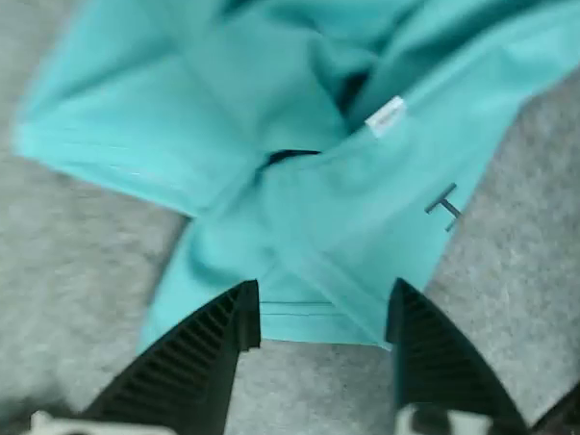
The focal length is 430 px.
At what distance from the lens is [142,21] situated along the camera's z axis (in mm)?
196

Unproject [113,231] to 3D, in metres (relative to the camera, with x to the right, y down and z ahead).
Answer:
(-0.091, 0.007, 0.223)

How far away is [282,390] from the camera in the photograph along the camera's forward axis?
0.25 metres

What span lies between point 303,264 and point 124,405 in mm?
146

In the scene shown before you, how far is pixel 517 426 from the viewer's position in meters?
0.08

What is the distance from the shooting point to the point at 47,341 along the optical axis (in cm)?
24.4

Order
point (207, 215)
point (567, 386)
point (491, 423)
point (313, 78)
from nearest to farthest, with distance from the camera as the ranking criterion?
point (491, 423) < point (313, 78) < point (207, 215) < point (567, 386)

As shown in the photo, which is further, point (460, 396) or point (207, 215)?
point (207, 215)

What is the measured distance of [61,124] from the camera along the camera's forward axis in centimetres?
21.0

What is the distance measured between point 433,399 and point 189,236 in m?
0.16

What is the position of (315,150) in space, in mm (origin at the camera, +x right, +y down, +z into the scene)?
(12, -31, 203)

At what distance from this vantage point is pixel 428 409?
78 mm

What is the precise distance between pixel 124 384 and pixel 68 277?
0.17 meters

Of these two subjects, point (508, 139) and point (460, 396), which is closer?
point (460, 396)

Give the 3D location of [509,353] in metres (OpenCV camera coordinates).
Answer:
(0.119, 0.074, 0.239)

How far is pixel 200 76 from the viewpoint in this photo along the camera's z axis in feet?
0.66

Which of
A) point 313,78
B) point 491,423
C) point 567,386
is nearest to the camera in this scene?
point 491,423

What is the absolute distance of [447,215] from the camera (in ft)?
0.70

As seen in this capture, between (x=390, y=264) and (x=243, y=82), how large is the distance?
0.12 m

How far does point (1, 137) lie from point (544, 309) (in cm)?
29.0

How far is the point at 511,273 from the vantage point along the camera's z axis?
0.740 ft

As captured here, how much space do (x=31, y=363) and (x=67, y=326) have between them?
0.04 metres

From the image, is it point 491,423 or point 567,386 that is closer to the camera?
point 491,423
